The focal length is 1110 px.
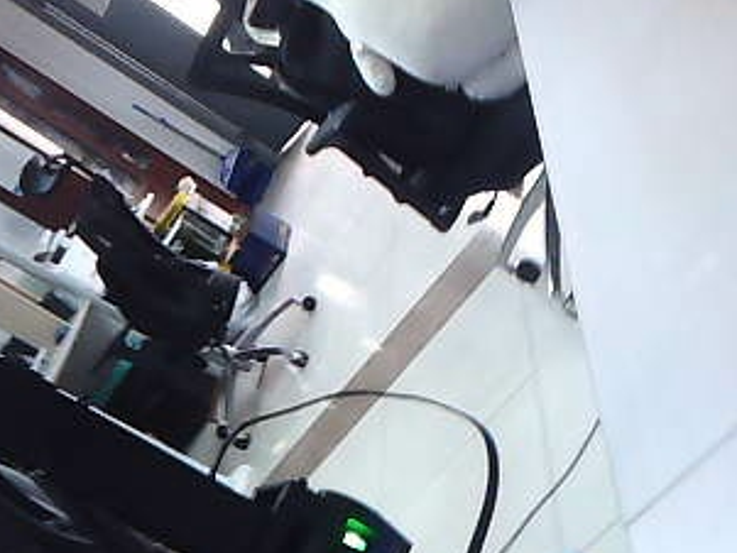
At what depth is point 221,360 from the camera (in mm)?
4321

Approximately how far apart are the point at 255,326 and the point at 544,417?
2.504 m

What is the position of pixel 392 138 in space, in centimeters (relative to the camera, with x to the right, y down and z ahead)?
(5.0, -28.0, 226.8)

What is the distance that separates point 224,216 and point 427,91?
9.776ft

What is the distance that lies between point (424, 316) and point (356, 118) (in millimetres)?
1014

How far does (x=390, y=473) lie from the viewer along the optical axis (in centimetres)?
287.0

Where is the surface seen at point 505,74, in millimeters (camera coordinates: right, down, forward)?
(252, -371, 2063)

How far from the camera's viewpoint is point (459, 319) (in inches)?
119.08

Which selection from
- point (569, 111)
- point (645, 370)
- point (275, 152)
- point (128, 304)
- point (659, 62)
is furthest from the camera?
point (275, 152)

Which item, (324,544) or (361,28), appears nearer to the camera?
(324,544)

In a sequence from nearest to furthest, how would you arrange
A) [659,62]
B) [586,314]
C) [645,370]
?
[645,370] < [586,314] < [659,62]

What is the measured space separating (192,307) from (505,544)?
228.9 cm

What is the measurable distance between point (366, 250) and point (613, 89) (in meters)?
3.042

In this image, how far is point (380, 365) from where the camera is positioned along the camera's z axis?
3.250 m

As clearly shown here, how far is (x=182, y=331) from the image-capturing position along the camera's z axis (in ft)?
13.688

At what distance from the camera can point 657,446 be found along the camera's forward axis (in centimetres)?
52.6

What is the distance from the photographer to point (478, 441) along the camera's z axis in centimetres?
253.4

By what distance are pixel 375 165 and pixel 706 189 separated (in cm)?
172.8

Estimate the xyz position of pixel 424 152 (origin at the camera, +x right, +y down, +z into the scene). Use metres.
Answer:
(0.115, -0.251, 2.271)

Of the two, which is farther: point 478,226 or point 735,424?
point 478,226

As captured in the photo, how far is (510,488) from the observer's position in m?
2.240

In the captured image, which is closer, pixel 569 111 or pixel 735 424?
pixel 735 424

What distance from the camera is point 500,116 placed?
7.063 feet
